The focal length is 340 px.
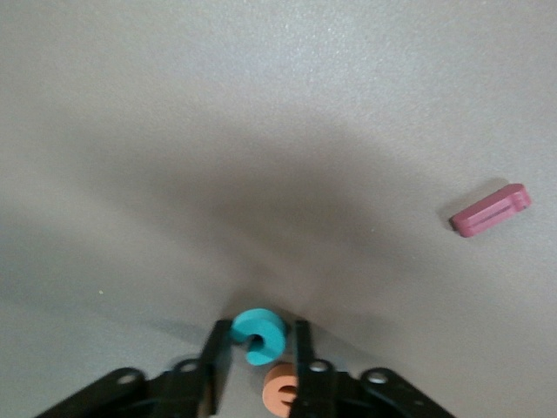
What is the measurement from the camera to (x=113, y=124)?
0.431 feet

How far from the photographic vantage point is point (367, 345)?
6.13 inches

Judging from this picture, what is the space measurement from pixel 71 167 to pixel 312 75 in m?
0.104

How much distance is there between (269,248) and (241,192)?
1.06 inches

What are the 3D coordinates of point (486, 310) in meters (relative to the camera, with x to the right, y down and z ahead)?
(0.091, 0.043, 0.148)

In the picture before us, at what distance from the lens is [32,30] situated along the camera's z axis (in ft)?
0.404

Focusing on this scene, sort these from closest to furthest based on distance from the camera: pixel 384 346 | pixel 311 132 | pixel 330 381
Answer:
pixel 330 381 → pixel 311 132 → pixel 384 346

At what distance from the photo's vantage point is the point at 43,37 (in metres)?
0.123

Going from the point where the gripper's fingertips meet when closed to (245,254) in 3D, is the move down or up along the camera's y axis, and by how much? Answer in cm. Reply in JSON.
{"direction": "up", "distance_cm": 4.4}

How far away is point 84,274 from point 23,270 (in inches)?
1.12

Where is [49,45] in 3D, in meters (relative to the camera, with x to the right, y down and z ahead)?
(-0.086, -0.062, 0.124)

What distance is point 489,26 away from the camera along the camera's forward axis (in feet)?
0.382

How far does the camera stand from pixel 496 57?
119 millimetres

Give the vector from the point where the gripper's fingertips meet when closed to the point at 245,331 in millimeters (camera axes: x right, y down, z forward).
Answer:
(-5, -11, -19)

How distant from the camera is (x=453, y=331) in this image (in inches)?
5.98

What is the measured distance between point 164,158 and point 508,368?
18.1 centimetres

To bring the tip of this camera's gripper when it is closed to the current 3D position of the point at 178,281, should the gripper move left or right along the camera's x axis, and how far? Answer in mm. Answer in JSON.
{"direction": "left", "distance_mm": 35}

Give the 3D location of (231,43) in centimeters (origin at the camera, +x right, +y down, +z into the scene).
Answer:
(-1.8, -6.1, 12.1)

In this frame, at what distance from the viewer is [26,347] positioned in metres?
0.165

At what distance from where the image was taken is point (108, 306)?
15.6 centimetres

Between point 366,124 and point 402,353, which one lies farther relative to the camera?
point 402,353

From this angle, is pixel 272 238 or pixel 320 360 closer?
pixel 320 360

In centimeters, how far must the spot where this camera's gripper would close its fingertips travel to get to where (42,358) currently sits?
10.9

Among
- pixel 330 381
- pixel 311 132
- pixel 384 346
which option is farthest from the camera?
pixel 384 346

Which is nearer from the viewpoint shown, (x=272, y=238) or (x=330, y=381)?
(x=330, y=381)

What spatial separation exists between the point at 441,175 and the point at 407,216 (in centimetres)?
2.0

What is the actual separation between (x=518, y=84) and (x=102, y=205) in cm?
16.8
